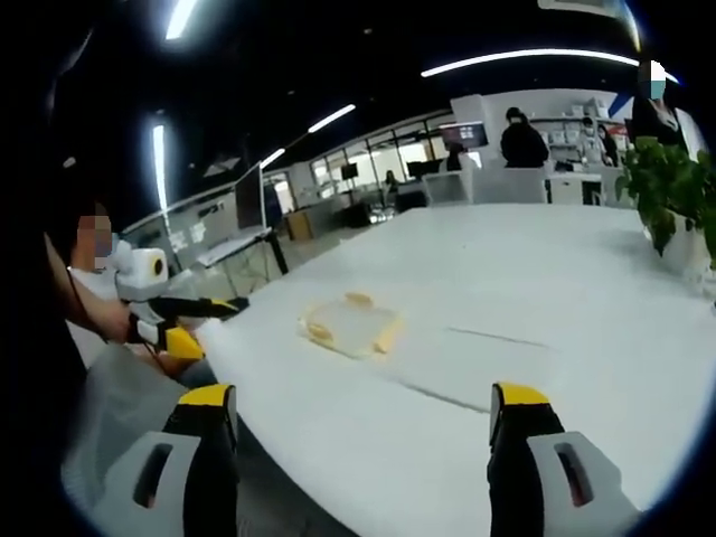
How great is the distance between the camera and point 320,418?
225 millimetres

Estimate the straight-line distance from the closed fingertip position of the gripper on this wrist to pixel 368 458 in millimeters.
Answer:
120

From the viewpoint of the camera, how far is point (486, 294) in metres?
0.36

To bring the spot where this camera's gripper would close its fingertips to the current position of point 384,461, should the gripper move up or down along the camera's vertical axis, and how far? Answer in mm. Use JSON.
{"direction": "down", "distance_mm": 111}

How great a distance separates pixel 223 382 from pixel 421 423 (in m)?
0.31

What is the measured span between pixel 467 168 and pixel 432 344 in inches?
91.79

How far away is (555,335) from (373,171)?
5811 mm

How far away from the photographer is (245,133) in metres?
3.69

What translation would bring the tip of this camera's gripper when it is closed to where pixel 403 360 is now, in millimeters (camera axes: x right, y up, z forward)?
(40, -51, 154)

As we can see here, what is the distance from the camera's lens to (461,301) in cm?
36.2

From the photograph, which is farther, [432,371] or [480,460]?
[432,371]

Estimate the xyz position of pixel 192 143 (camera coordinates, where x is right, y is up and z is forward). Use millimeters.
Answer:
(-3147, 2456, 3041)

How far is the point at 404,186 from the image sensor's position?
4.39 metres

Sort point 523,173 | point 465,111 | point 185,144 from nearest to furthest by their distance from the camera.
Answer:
1. point 523,173
2. point 185,144
3. point 465,111

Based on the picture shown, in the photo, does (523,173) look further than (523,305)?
Yes

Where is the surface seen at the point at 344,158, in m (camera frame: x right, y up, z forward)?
(-0.462, 2.950, 5.417)

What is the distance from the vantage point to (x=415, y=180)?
446.9cm

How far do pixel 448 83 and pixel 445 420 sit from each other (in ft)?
19.68

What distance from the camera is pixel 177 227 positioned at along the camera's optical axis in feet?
13.36

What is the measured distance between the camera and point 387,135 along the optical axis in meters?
4.96

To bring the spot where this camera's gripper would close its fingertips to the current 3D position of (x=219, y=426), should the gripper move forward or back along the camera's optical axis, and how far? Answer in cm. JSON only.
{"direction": "back", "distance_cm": 6.6}

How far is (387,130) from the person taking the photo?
489.9cm

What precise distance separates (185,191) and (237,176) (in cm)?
136.4

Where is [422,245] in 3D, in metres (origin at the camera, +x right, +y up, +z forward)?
(0.172, 0.087, 0.662)

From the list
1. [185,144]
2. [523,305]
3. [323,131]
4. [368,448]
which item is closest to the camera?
[368,448]

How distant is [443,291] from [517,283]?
0.457 feet

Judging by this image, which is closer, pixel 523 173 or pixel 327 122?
pixel 523 173
